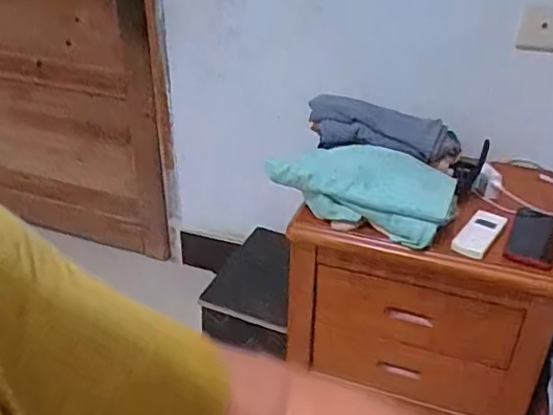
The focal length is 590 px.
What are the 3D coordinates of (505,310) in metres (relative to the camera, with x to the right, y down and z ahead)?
(0.397, 0.179, 1.016)

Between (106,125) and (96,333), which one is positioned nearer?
(96,333)

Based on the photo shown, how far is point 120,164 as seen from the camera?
5.649 ft

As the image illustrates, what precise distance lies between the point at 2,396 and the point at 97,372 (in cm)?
4.3

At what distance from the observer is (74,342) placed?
0.750 feet

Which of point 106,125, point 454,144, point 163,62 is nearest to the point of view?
point 454,144

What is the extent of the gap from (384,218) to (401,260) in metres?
0.083

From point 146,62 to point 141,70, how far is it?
0.031m

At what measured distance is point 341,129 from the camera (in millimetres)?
1217

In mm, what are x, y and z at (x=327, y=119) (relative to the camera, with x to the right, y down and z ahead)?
(107, -183, 1230)

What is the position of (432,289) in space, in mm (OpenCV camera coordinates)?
(281, 149, 1060)

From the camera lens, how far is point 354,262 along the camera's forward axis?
42.76 inches

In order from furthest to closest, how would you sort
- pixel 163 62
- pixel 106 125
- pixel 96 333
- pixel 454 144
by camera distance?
pixel 106 125
pixel 163 62
pixel 454 144
pixel 96 333

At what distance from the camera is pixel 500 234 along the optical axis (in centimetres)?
103.1

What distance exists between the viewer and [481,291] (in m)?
1.006

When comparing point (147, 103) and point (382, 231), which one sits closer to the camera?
point (382, 231)

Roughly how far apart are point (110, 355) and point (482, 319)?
93.1 cm

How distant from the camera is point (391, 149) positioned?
1.153m

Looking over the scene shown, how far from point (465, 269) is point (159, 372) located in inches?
32.24

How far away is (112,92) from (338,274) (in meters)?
0.870

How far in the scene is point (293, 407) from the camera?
0.991ft

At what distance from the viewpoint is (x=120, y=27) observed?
1.498 meters

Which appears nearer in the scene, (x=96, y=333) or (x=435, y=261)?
(x=96, y=333)
